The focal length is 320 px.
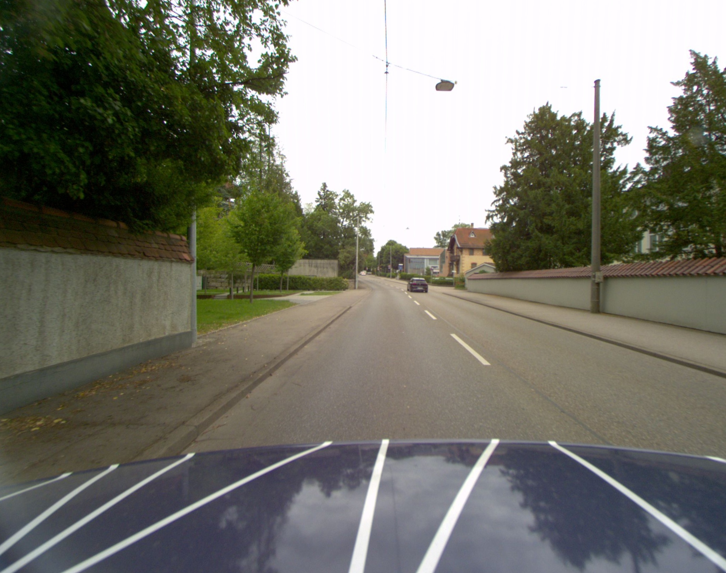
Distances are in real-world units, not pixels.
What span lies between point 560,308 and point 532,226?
831 centimetres

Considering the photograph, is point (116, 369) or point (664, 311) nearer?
point (116, 369)

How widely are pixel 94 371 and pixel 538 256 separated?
25719mm

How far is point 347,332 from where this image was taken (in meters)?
10.0

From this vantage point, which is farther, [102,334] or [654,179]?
[654,179]

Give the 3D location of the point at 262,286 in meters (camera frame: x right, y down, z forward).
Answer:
(-10.00, -0.08, 34.10)

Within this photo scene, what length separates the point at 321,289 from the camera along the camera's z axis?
115 ft

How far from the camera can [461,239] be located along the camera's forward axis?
2469 inches

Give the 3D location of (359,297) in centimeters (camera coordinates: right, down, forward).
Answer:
(-7, 84, 2515)

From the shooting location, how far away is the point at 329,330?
33.8 ft

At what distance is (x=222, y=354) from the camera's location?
678cm

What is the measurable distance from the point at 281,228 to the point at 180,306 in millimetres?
10816

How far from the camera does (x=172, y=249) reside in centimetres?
628

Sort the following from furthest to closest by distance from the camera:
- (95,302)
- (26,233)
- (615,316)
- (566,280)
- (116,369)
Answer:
1. (566,280)
2. (615,316)
3. (116,369)
4. (95,302)
5. (26,233)

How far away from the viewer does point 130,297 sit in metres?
5.18

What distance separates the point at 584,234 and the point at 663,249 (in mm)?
11259

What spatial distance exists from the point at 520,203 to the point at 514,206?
3.57 metres

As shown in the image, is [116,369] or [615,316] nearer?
[116,369]

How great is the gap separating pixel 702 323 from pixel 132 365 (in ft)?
42.1

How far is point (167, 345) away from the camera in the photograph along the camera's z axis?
600cm

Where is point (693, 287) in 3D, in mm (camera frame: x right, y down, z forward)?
(9139, 35, 8263)

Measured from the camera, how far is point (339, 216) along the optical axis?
2425 inches

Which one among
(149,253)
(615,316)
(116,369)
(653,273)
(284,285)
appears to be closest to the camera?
(116,369)
